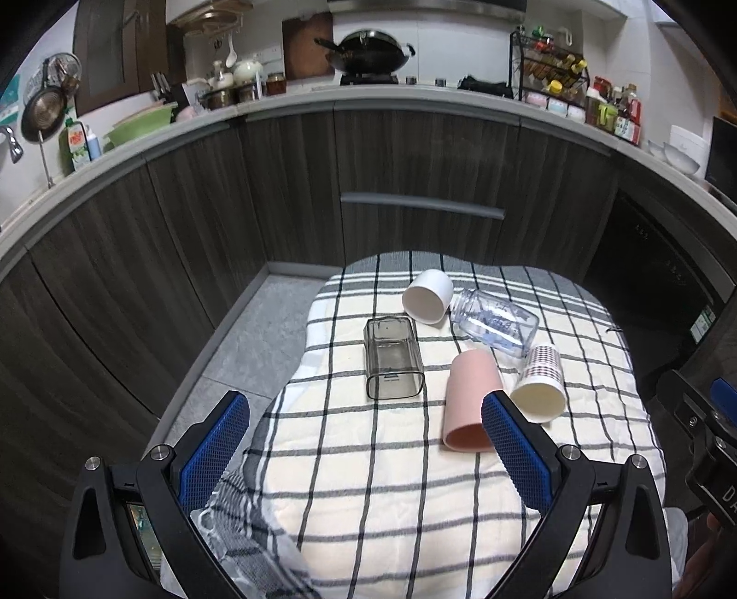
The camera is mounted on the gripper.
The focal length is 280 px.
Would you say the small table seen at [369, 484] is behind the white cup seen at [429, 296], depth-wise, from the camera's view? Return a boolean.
false
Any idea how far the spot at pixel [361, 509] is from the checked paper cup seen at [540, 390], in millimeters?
Roughly 237 mm in a straight line.
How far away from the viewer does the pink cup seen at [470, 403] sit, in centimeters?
It's about 26.1 cm away.
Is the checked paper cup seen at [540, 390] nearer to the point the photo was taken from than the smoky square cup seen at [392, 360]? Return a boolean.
true
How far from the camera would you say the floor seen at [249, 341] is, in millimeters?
I'd say 1047 mm.
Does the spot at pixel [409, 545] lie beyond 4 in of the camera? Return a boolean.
true
